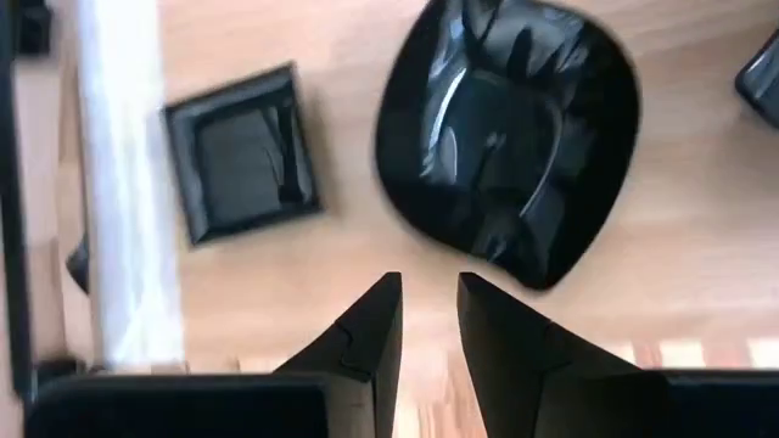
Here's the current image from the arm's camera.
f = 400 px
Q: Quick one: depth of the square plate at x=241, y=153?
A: around 16.7cm
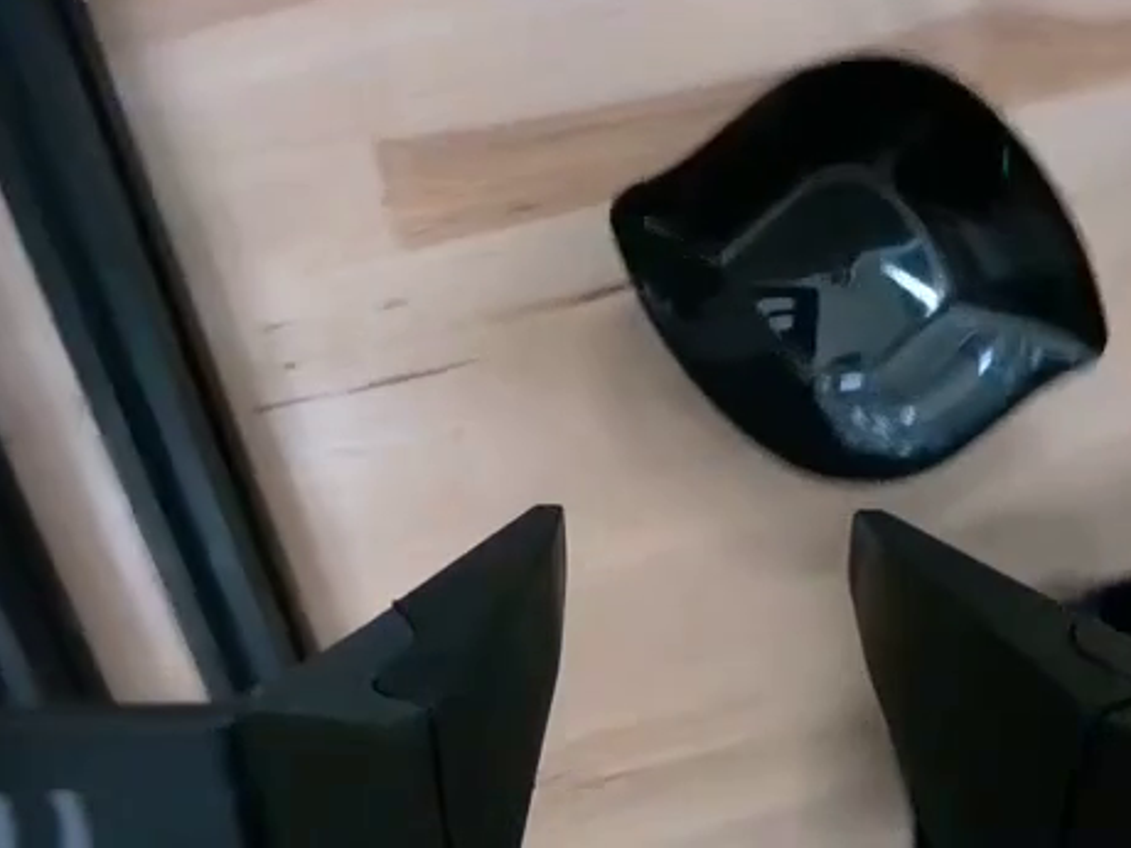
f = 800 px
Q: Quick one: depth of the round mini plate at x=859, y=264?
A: around 19.1cm
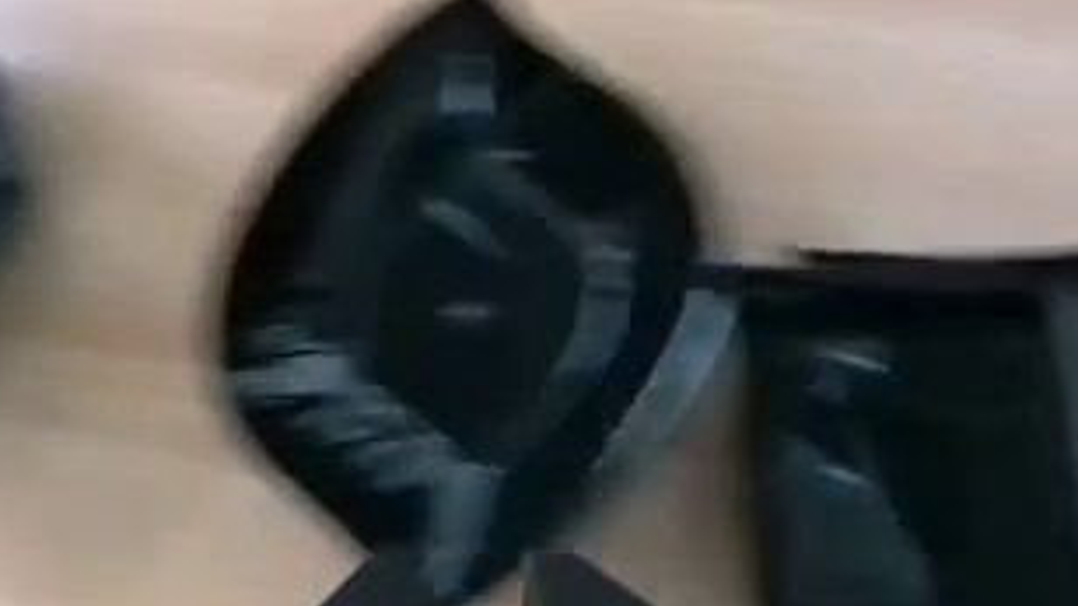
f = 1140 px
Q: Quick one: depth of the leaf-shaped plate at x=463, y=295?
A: around 21.6cm
